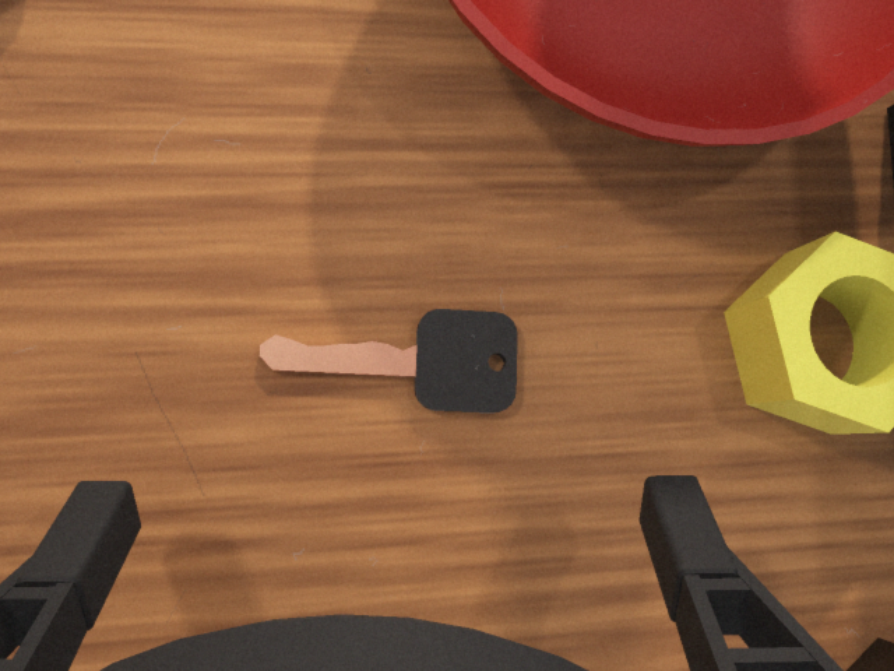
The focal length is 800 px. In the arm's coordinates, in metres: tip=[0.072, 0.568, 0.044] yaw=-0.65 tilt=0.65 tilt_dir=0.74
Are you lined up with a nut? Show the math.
Nut: pixel (876, 323)
Going straight down, the gripper lands at: (383, 494)
Error right in the image ≈ 0.113 m
Error up in the image ≈ 0.037 m
Image right, in the arm's axes = (cos(yaw), sin(yaw)) = (cos(-0.65), sin(-0.65)) = (0.796, -0.605)
Image up, in the arm's axes = (-sin(yaw), cos(yaw)) = (0.605, 0.796)
Move = error right × image right + error up × image up = 0.113 × (0.796, -0.605) + 0.037 × (0.605, 0.796) = (0.112, -0.039) m
Goal = tip + move = (0.072, 0.568) + (0.112, -0.039) = (0.184, 0.529) m
Length of the move = √(0.112² + (-0.039)²) = 0.119 m
Lined up (within 0.02 m)? 0.119 ≥ 0.02, so no
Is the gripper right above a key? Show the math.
Key: pixel (432, 362)
Going straight down, the gripper lands at: (383, 494)
Error right in the image ≈ 0.010 m
Error up in the image ≈ 0.028 m
Image right, in the arm's axes = (cos(yaw), sin(yaw)) = (cos(-0.65), sin(-0.65)) = (0.796, -0.605)
Image up, in the arm's axes = (-sin(yaw), cos(yaw)) = (0.605, 0.796)
Move = error right × image right + error up × image up = 0.010 × (0.796, -0.605) + 0.028 × (0.605, 0.796) = (0.025, 0.016) m
Goal = tip + move = (0.072, 0.568) + (0.025, 0.016) = (0.097, 0.584) m
Length of the move = √(0.025² + 0.016²) = 0.030 m
Lined up (within 0.02 m)? 0.030 ≥ 0.02, so no
